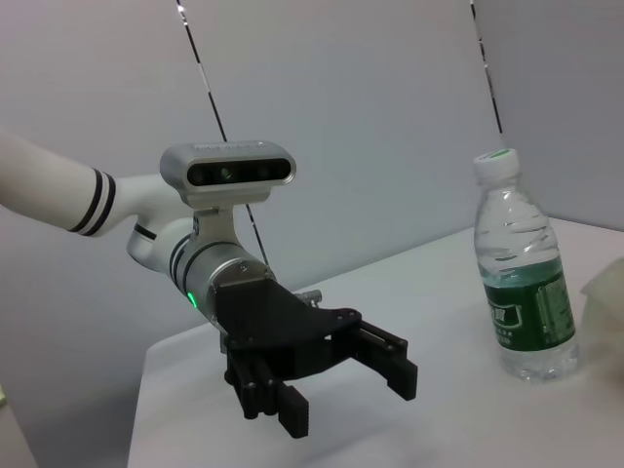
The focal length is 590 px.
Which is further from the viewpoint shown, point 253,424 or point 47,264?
point 47,264

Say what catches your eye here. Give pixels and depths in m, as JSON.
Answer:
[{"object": "bottle", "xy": [523, 284], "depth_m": 0.436}]

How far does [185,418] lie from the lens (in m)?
0.582

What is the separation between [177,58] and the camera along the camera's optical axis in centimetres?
80.3

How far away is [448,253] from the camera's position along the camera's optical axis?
84.1cm

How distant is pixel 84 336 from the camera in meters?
0.832

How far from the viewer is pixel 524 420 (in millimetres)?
421

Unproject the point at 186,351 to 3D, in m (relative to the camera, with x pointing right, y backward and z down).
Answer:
(-0.171, -0.768, 0.150)

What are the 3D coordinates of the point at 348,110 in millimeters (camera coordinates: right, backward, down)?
(44, -861, -182)

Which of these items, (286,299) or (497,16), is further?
(497,16)

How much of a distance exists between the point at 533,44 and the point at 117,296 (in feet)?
2.143

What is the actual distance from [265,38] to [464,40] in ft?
0.962

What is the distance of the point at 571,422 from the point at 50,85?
71.7 cm

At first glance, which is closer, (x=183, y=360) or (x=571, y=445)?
(x=571, y=445)

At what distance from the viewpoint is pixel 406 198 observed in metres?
0.904

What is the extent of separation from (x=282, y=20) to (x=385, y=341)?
59.0cm

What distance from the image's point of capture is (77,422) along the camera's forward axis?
0.852 metres

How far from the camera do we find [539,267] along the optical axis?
1.421 ft
